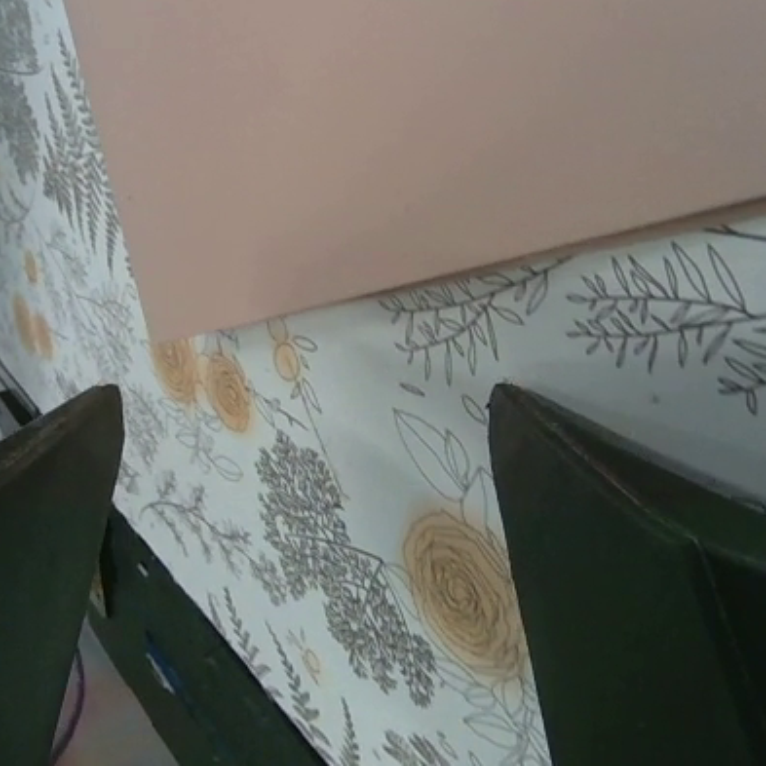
<question>Tell me the distance from the viewpoint to the sheet at [306, 482].</question>
<answer>~222 millimetres.</answer>
